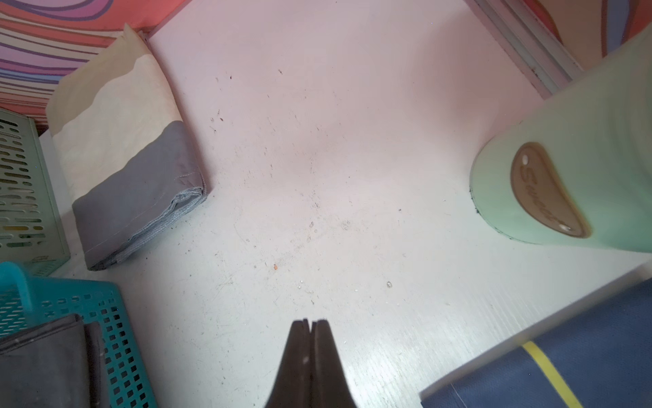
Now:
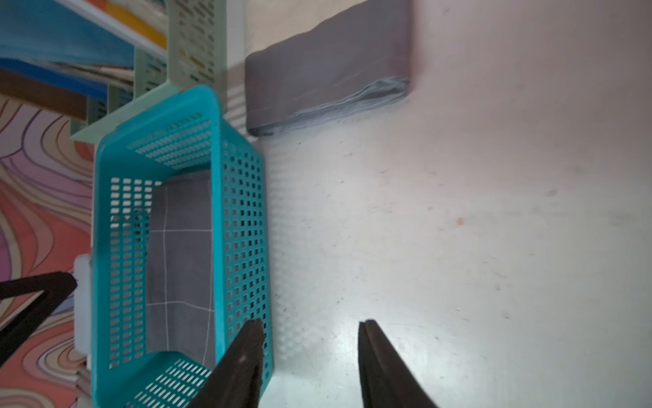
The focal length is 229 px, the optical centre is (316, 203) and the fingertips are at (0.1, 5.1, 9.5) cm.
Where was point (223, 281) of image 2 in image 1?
out of view
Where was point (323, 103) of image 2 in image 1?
[148, 222]
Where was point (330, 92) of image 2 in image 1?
[152, 210]
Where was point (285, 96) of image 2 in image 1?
[116, 227]
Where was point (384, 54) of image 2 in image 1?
[175, 175]
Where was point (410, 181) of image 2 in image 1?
[235, 252]
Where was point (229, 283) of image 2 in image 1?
out of view
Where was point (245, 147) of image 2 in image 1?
[83, 290]
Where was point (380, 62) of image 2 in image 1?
[174, 181]
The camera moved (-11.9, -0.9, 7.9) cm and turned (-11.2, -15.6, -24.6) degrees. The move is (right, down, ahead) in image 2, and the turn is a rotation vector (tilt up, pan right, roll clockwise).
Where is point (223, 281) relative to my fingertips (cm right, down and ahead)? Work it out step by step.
In image 1: out of view, so can't triangulate
Depth by eye ≈ 21.4 cm
Right of the camera ≈ -8.7 cm
Down from the camera ≈ 6.8 cm
From the fingertips = (right, down, depth) − fingertips = (-8.7, 6.8, 21.4) − (0.1, 5.1, 9.5) = (-8.8, 1.7, 11.9) cm
Between the fingers? no
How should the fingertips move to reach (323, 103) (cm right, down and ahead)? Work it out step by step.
In image 1: (148, 222)
Lens distortion: small
Without the rotation = (148, 222) rotated by (11.2, 15.6, 24.6) degrees = (240, 127)
Disparity in x = 240 − 323 = -83 px
Pixels from centre = 240 − 316 = -76 px
Depth = (focal length × move right − pixels from centre × move ahead) ÷ disparity = (229 × (-11.9) − (-76) × 7.9) ÷ (-83) = (-2725.1 − (-600.4)) ÷ (-83) = -2124.7 ÷ (-83) = 25.6 cm
Right of the camera ≈ 0.8 cm
Down from the camera ≈ -10.5 cm
From the fingertips = (right, down, depth) − fingertips = (0.8, -10.5, 25.6) − (0.1, 5.1, 9.5) = (0.7, -15.6, 16.1) cm
Between the fingers? no
